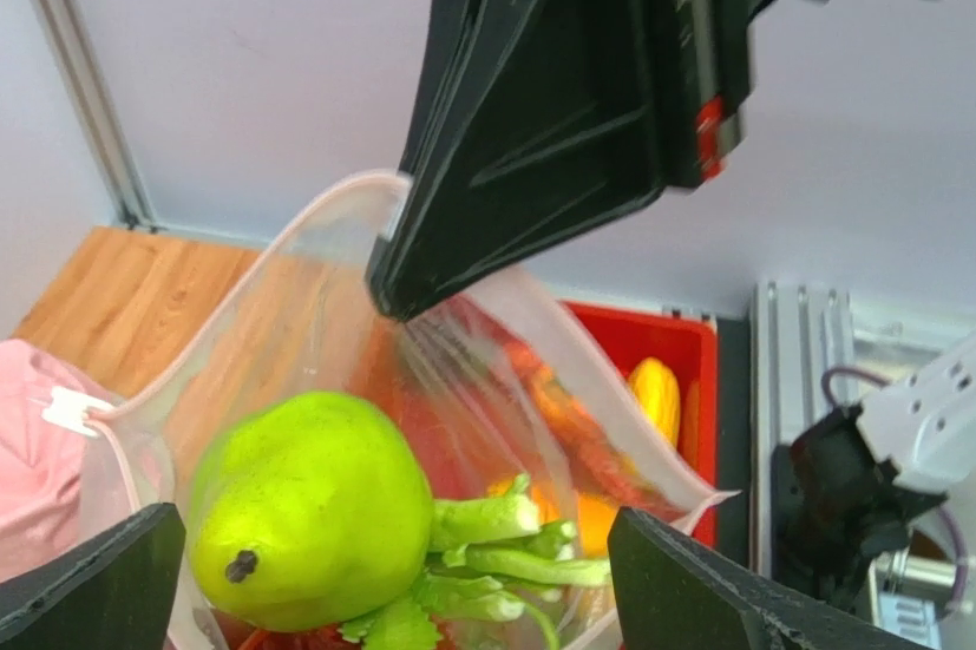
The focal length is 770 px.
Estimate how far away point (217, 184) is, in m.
0.892
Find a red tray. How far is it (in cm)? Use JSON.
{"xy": [628, 333], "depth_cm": 68.0}
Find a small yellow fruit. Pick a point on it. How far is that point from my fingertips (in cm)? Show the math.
Where the fingertips would meet: at (396, 528), depth ≈ 14.9 cm
Small yellow fruit: at (654, 383), depth ≈ 65.9 cm
Ahead = object depth - fingertip depth = 65.9 - 14.9 = 51.0 cm
Right of the fingertips ≈ 21.9 cm
Down from the fingertips ≈ -5.9 cm
Total distance = sqrt(ahead^2 + right^2 + down^2) = sqrt(51.0^2 + 21.9^2 + (-5.9)^2) = 55.8 cm
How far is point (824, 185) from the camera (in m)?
0.699
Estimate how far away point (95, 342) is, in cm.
78.7
